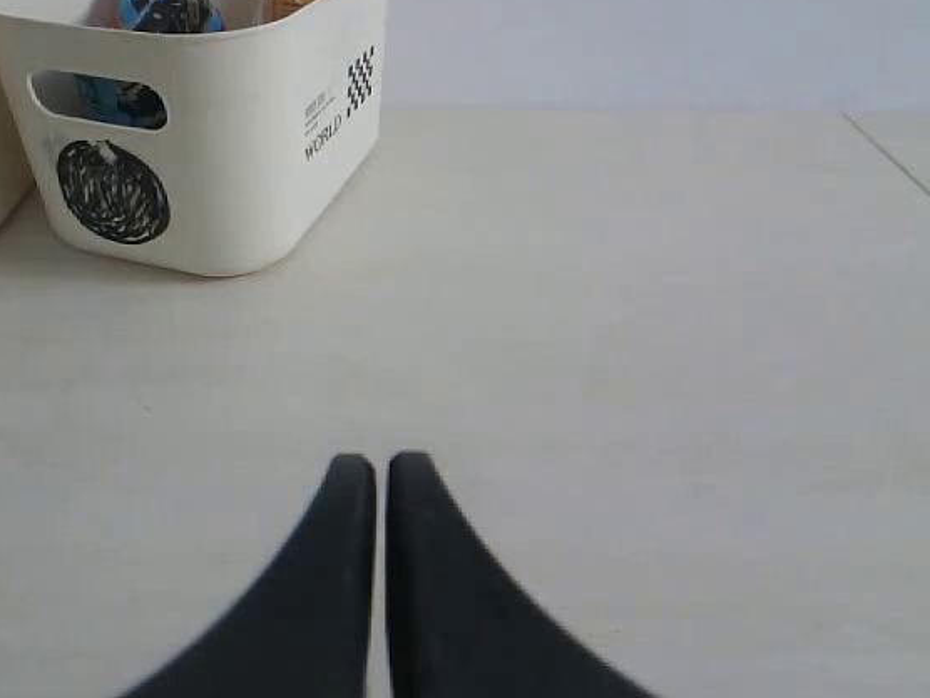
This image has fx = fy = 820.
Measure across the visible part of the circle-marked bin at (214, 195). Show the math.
Actual span ≈ 22.9 cm
Edges: (10, 99), (378, 99)
Span in pixels = 378 − 10 = 368 px
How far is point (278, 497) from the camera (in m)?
0.341
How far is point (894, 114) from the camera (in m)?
0.658
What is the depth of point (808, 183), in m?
0.564
